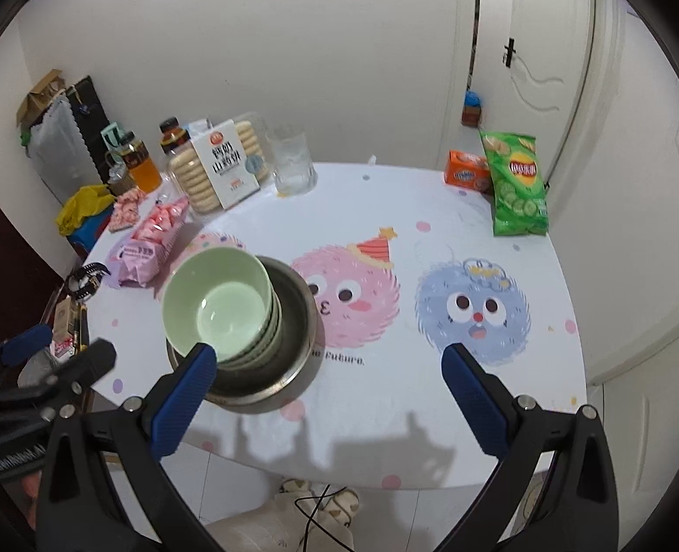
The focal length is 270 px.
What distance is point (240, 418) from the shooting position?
263 millimetres

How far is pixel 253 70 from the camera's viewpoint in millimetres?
773

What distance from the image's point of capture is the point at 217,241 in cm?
41.6

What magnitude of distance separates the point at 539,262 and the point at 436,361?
0.870ft

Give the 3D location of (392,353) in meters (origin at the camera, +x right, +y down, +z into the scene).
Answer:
(0.063, 0.091, 0.305)

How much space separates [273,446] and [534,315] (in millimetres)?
386

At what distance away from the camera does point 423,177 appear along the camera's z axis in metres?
0.486

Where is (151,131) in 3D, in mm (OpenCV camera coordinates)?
(-970, -753, 991)

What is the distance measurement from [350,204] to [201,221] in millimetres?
276

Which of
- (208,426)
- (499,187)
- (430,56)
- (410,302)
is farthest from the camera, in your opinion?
(430,56)

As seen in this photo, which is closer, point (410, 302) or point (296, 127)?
point (410, 302)

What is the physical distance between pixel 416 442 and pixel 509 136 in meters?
0.488

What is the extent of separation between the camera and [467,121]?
210.0 centimetres

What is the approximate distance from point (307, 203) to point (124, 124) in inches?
54.73

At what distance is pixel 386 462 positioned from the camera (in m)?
0.234

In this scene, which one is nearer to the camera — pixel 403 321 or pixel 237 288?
pixel 237 288

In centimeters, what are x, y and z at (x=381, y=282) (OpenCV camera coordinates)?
(5.7, 0.9, 36.0)

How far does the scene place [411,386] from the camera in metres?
0.282

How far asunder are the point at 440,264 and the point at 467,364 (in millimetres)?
301

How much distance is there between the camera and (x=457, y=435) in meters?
0.243

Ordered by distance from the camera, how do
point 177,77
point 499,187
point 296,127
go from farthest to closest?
point 177,77 → point 296,127 → point 499,187

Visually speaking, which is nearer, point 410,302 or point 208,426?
point 208,426

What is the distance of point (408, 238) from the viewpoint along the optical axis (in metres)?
0.401
